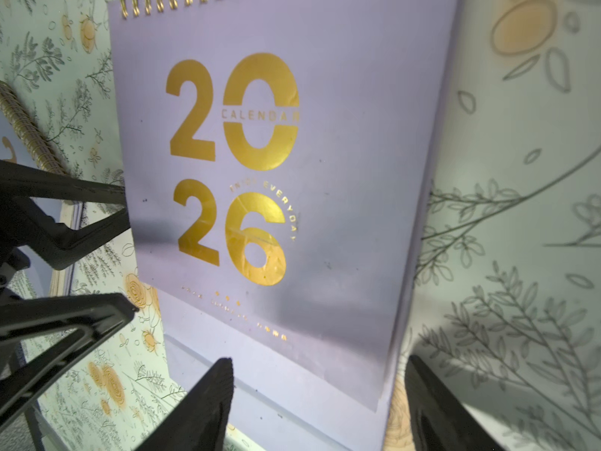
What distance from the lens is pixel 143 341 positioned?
211mm

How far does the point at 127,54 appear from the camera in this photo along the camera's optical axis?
0.452 ft

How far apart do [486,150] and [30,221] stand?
0.221 metres

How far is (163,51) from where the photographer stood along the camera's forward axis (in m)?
0.120

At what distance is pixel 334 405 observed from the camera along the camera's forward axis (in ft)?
0.389

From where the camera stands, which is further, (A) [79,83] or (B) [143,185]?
(A) [79,83]

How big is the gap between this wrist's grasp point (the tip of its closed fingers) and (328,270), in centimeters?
3.6

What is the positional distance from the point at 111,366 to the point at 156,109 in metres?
0.251

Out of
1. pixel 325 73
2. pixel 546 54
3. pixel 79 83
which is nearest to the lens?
pixel 546 54

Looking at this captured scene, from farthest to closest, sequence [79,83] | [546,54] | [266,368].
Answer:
[79,83], [266,368], [546,54]

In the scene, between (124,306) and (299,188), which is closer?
(299,188)

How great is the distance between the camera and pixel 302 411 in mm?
131

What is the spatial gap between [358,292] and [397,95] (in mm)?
66

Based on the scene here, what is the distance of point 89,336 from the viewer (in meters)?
0.127

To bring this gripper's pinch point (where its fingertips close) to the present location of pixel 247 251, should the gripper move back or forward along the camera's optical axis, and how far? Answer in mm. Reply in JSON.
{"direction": "forward", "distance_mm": 29}

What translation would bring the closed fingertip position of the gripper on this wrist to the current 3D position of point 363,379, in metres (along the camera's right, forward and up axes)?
(0.021, 0.012, -0.010)

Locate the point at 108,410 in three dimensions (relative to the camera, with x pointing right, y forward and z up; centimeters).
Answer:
(-21.3, 29.3, -19.3)

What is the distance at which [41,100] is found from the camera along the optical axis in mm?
219

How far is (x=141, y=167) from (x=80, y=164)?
0.310 feet

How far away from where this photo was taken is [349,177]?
8.8 centimetres

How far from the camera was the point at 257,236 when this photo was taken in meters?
0.118

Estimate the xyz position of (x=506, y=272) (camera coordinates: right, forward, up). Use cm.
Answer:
(6.3, 7.3, -1.3)

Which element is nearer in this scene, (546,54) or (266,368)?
(546,54)

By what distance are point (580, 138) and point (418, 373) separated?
7.9cm

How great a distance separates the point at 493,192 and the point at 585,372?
55 millimetres

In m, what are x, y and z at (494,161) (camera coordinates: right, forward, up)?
(0.056, 0.070, 0.017)

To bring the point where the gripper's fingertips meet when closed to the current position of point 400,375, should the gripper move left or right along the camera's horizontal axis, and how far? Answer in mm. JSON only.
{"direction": "right", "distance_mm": 34}
